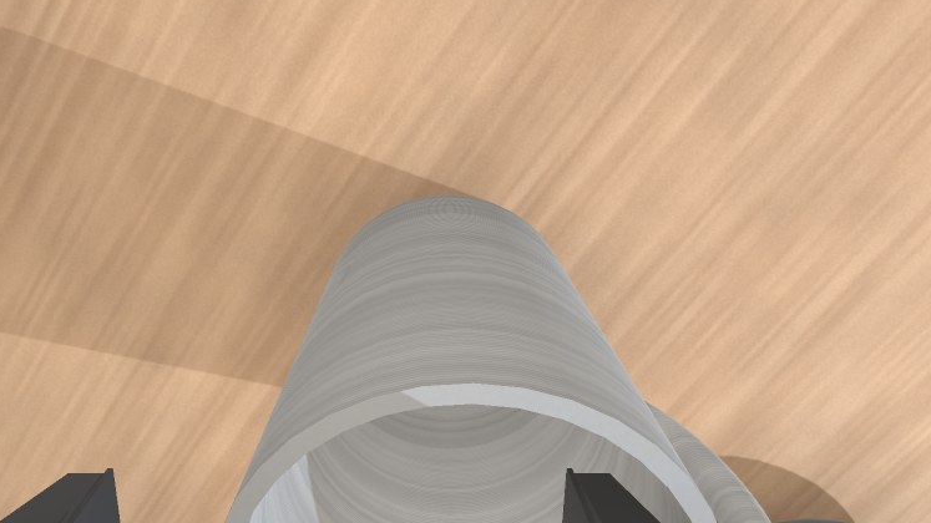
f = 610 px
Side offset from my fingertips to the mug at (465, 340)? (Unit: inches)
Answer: right 0.8 inches
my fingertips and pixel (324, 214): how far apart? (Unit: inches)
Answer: 3.7 inches
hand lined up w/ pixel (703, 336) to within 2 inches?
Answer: no
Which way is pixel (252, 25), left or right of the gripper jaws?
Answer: left
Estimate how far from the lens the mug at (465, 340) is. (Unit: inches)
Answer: 3.5 inches
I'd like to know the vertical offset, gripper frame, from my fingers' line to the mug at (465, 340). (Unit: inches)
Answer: up 1.2 inches
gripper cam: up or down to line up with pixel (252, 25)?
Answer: up
